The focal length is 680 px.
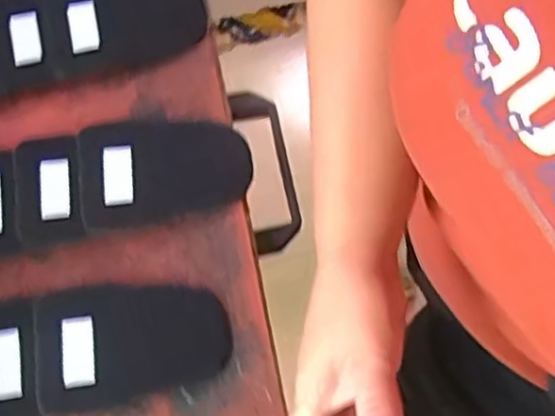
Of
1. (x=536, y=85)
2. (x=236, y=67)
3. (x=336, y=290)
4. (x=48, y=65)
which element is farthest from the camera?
(x=236, y=67)

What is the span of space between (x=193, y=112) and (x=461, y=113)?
29.2cm

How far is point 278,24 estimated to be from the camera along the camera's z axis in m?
1.509

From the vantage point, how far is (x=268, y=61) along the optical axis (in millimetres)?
1465

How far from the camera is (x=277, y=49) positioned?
147.3 centimetres

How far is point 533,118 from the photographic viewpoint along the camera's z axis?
0.860 feet

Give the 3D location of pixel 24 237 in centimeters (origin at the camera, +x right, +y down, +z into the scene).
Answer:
(-18.7, 2.2, 49.6)

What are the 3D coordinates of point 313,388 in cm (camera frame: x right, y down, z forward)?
(1.9, 9.7, 37.1)

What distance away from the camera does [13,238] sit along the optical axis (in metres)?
0.496

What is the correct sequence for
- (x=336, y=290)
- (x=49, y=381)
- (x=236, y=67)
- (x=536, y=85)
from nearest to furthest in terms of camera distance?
1. (x=536, y=85)
2. (x=336, y=290)
3. (x=49, y=381)
4. (x=236, y=67)

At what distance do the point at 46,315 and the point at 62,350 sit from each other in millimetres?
28

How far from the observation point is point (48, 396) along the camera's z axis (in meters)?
0.458

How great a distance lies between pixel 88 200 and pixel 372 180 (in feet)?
0.750

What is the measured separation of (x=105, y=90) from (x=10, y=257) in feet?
0.498

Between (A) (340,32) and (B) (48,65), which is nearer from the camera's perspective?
(A) (340,32)

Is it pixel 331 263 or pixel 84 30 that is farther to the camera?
pixel 84 30

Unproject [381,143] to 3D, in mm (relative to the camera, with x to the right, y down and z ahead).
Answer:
(58, -36, 384)

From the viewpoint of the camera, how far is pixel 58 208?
0.500 metres

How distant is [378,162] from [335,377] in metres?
0.120

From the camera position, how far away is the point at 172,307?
1.610 ft

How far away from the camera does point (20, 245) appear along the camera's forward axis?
1.624 ft

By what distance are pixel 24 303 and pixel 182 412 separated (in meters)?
0.138

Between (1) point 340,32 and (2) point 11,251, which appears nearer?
(1) point 340,32
